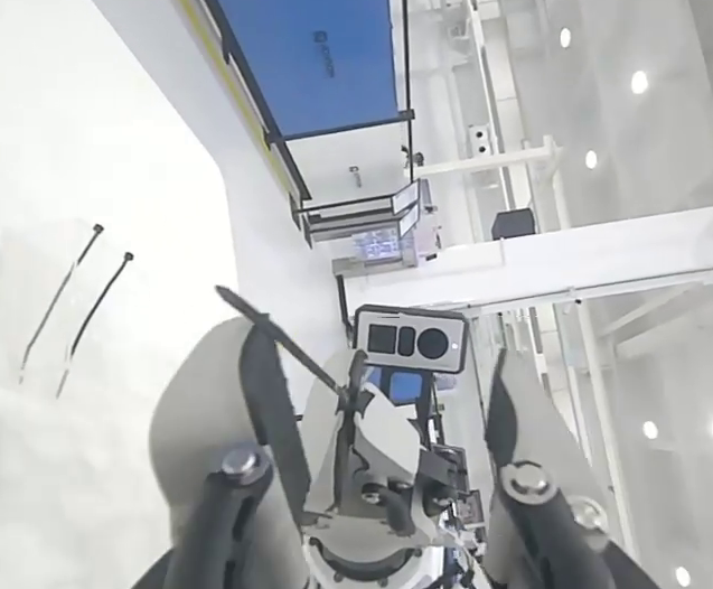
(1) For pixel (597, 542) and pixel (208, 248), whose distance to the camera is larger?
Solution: pixel (208, 248)
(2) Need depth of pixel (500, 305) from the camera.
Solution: ~3.39 m
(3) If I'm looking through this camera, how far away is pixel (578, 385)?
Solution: ~4.60 m
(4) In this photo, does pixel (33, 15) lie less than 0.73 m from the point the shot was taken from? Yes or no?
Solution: yes
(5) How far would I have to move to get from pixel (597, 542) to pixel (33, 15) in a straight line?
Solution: ~0.43 m
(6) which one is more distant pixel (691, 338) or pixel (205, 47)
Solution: pixel (691, 338)
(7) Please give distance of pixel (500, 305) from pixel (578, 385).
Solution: ~1.83 m
